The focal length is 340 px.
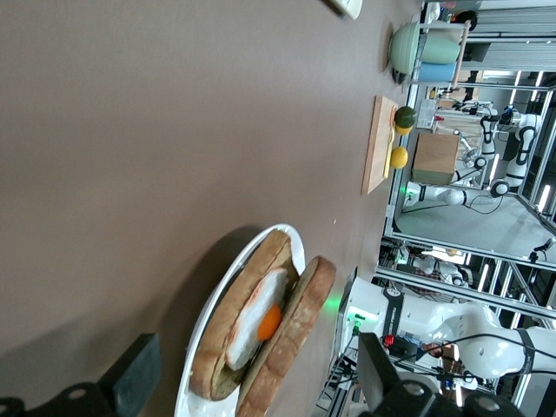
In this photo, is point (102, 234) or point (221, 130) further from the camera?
point (221, 130)

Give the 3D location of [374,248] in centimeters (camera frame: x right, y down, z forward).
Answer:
(39.3, 14.9, 140.7)

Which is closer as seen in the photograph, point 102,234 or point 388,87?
point 102,234

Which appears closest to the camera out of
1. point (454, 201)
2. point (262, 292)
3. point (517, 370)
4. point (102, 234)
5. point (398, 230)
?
point (102, 234)

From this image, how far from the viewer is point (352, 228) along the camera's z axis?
83.1 cm

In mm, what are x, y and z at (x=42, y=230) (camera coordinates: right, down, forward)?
(-102, 8, 142)

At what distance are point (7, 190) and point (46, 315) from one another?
60 mm

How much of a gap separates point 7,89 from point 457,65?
1.281m

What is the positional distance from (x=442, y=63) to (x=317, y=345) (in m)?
0.963

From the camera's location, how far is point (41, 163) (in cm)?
13.7

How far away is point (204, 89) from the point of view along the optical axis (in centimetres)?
22.2

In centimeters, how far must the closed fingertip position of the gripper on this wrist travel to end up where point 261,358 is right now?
12.5

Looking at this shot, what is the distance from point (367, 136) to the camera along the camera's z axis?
785 millimetres

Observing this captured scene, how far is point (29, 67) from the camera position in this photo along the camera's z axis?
0.126 metres

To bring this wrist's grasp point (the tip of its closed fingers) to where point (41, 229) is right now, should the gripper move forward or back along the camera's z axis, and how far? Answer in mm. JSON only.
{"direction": "back", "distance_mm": 23}

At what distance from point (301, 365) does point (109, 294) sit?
1.683 feet

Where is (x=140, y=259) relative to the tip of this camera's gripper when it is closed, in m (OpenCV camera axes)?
(-0.073, -0.034, 0.034)

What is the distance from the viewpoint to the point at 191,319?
260 millimetres

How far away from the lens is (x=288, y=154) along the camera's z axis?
0.374 metres

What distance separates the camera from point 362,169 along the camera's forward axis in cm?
81.6

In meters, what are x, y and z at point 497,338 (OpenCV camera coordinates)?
(0.495, 0.288, 0.761)

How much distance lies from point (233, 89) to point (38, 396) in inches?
8.51

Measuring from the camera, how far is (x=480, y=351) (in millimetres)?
750

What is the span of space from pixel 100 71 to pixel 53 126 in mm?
34

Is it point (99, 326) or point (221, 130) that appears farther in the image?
point (221, 130)

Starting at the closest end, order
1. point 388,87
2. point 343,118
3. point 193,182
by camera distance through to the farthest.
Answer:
point 193,182 < point 343,118 < point 388,87

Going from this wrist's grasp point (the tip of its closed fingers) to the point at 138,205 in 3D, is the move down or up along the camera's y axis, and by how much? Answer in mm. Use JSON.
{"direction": "up", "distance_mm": 66}
